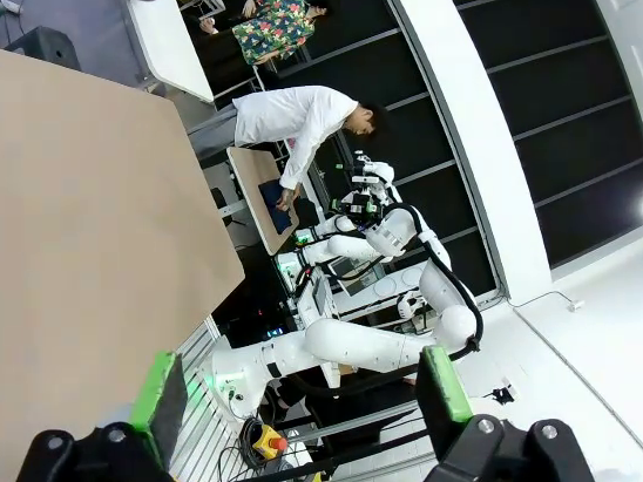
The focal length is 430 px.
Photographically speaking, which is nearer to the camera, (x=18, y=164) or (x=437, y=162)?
(x=18, y=164)

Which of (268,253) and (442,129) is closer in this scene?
(268,253)

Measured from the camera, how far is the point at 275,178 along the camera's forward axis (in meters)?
2.746

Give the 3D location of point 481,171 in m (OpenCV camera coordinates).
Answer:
(1.641, -0.704, 4.115)

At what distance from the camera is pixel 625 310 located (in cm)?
306.4

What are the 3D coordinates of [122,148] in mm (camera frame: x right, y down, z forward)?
(-413, -194, 806)

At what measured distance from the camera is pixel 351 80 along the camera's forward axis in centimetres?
433.4

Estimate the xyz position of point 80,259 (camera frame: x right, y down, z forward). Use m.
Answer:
(-0.362, 0.029, 0.570)

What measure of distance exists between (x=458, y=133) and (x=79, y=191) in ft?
13.227

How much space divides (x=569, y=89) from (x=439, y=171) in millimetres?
1798

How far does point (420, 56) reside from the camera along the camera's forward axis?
4077 millimetres

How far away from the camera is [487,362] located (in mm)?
3638

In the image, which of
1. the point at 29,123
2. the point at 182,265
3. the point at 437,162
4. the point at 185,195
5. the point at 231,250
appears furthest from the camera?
the point at 437,162

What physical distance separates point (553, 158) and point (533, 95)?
71.9cm

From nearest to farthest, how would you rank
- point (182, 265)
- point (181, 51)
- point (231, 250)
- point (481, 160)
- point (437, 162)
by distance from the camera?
1. point (182, 265)
2. point (231, 250)
3. point (181, 51)
4. point (481, 160)
5. point (437, 162)

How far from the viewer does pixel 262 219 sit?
85.23 inches

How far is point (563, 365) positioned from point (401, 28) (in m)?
3.605

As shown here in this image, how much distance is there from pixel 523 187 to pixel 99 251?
4.303 meters

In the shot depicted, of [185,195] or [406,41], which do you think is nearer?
[185,195]

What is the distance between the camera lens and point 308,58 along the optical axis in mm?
4283

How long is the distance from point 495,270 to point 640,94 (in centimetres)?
267.7

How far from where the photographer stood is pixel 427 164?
447.4 centimetres

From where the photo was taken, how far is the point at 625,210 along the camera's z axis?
13.605ft
